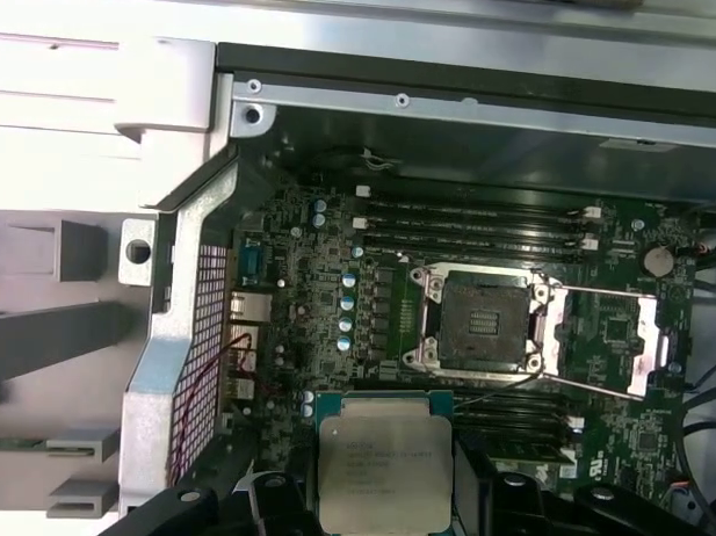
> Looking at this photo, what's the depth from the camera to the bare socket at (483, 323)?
About 30.6 centimetres.
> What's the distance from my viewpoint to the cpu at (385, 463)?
14.7 centimetres or so.
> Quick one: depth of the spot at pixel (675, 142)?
15.9 centimetres or so.
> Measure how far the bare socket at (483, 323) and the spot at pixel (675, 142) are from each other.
I get 17.0 centimetres.
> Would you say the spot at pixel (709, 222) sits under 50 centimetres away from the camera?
yep
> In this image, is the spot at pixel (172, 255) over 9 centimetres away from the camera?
yep
